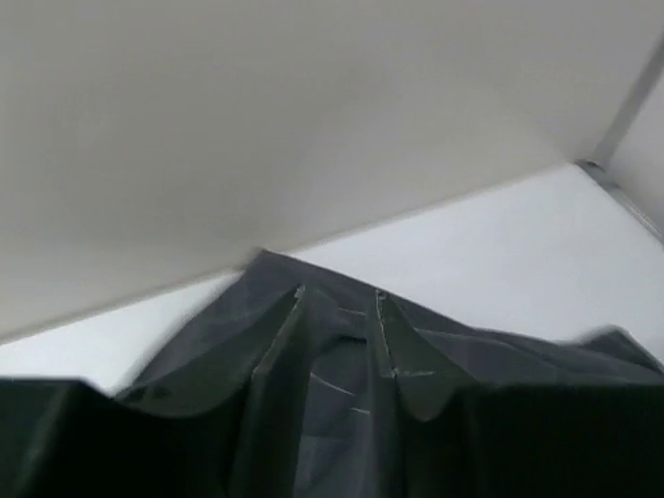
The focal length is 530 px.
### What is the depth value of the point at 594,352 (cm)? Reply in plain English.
Looks like 60.4 cm.

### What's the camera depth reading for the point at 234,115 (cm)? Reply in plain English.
Roughly 49.9 cm from the viewpoint.

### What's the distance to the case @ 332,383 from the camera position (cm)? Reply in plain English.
Estimated at 50.7 cm.

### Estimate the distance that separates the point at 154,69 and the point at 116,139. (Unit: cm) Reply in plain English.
My estimate is 7.4 cm.

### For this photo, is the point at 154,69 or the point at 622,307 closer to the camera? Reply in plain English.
That would be the point at 154,69.

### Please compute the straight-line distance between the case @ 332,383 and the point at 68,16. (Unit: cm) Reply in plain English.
Just about 37.0 cm.

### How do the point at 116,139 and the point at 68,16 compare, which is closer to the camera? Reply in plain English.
The point at 68,16, it seems.

